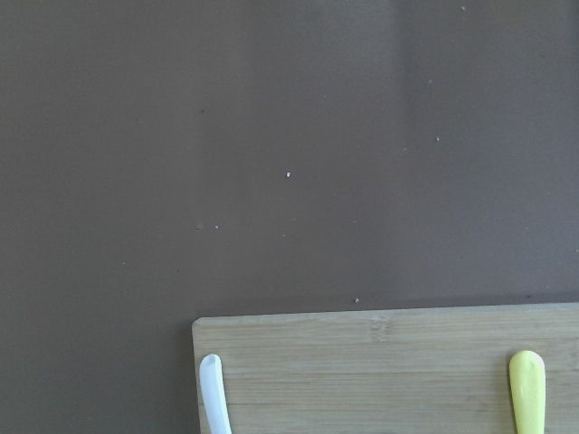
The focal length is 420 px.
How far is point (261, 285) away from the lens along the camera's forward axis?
33.3 centimetres

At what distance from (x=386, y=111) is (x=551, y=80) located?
115mm

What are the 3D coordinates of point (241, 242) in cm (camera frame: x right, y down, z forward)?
(-4.0, 2.2, 33.5)

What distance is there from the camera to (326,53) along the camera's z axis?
32.2 centimetres

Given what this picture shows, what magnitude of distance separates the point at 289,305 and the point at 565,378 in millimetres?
196

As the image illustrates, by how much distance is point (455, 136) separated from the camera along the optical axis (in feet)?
1.005

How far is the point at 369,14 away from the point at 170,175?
201mm

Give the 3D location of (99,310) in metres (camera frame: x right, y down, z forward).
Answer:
(-0.163, 0.081, 0.358)

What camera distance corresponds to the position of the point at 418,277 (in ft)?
1.022

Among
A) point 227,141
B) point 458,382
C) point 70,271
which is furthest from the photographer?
point 70,271

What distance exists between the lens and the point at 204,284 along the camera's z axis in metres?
0.341

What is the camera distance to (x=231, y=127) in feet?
1.102

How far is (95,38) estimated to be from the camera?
0.356 meters

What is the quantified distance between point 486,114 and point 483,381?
0.189m

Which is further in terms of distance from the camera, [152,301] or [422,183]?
[152,301]

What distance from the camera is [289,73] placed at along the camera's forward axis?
327mm

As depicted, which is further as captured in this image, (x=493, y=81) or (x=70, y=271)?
(x=70, y=271)

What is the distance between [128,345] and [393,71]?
307mm

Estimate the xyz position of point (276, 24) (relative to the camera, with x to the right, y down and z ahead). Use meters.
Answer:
(-0.011, -0.150, 0.329)

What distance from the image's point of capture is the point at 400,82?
0.313 m

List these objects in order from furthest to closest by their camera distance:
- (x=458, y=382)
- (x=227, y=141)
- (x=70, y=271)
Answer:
(x=70, y=271)
(x=227, y=141)
(x=458, y=382)

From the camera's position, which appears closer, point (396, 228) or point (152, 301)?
point (396, 228)

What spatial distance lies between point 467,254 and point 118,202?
0.924ft
